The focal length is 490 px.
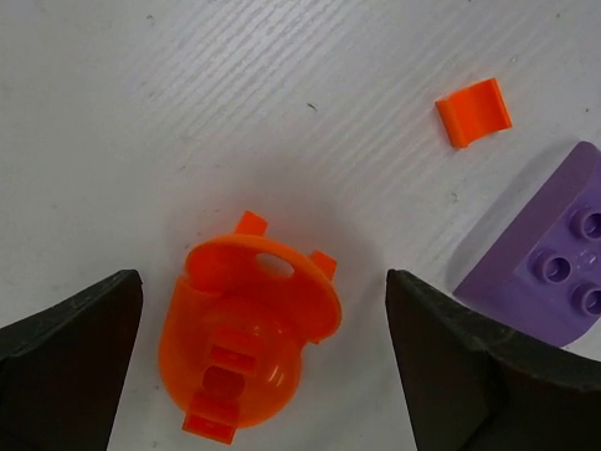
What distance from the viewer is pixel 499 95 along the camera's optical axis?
0.145 meters

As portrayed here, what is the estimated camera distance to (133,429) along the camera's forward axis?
0.163 m

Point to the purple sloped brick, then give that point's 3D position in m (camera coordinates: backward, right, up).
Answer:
(568, 246), at (-0.142, 0.077, -0.006)

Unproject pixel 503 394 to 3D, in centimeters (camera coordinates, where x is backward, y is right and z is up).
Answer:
(-7.2, 3.0, -2.5)

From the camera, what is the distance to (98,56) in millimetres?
142

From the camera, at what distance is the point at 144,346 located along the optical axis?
15.8cm

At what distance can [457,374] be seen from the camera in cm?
9.1

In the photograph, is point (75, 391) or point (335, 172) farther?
point (335, 172)

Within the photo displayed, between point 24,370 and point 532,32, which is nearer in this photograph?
point 24,370

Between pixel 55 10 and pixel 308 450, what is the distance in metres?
0.163

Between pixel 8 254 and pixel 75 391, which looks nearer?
pixel 75 391

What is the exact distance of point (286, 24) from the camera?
0.144 meters

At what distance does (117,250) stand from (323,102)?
0.079 metres

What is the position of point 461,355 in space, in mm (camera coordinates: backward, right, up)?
(-88, 29, -23)

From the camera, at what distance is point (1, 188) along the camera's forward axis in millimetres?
146

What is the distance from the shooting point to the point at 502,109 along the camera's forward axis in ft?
0.477

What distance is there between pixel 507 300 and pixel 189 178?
10.4cm

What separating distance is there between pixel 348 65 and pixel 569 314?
0.099 m
